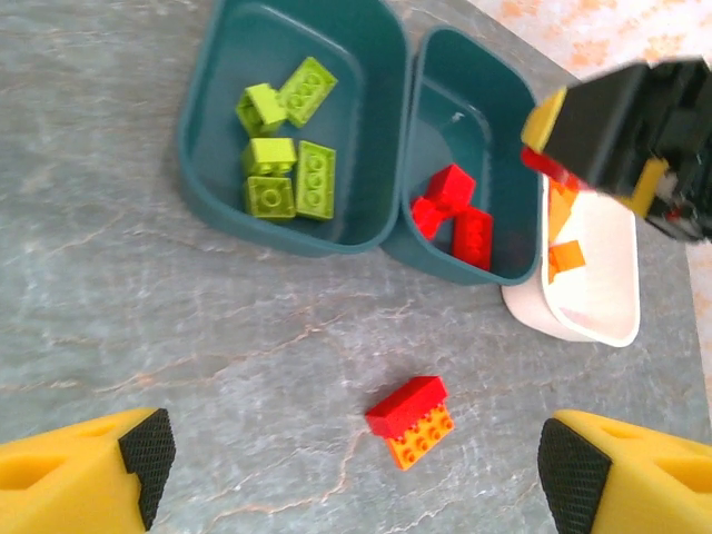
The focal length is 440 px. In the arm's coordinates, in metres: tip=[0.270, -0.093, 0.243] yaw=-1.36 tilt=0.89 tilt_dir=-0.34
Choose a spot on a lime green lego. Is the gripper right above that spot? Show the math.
Lime green lego: pixel (313, 82)
Going straight down, the gripper lands at: (167, 403)
Gap right in the picture: about 0.093 m
Gap up in the picture: about 0.274 m
Picture right, in the arm's axes = (cos(yaw), sin(yaw)) = (cos(-1.36), sin(-1.36)) = (0.209, -0.978)
Picture up, in the arm's axes = (-sin(yaw), cos(yaw)) = (0.978, 0.209)
Move = gap right * picture right + gap up * picture up = 0.093 * (0.209, -0.978) + 0.274 * (0.978, 0.209) = (0.287, -0.034) m
New position = tip + move = (0.270, -0.093) + (0.287, -0.034) = (0.557, -0.127) m
Distance to move = sqrt(0.287^2 + (-0.034)^2) = 0.289 m
Lined up (within 0.02 m)? 0.289 >= 0.02, so no
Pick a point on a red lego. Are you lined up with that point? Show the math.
Red lego: pixel (473, 223)
Going straight down, the gripper lands at: (167, 403)
Gap right in the picture: about 0.266 m
Gap up in the picture: about 0.168 m
Picture right, in the arm's axes = (cos(yaw), sin(yaw)) = (cos(-1.36), sin(-1.36)) = (0.209, -0.978)
Picture up, in the arm's axes = (-sin(yaw), cos(yaw)) = (0.978, 0.209)
Move = gap right * picture right + gap up * picture up = 0.266 * (0.209, -0.978) + 0.168 * (0.978, 0.209) = (0.220, -0.225) m
New position = tip + move = (0.270, -0.093) + (0.220, -0.225) = (0.490, -0.318) m
Distance to move = sqrt(0.220^2 + (-0.225)^2) = 0.315 m
Lined up (within 0.02 m)? 0.315 >= 0.02, so no
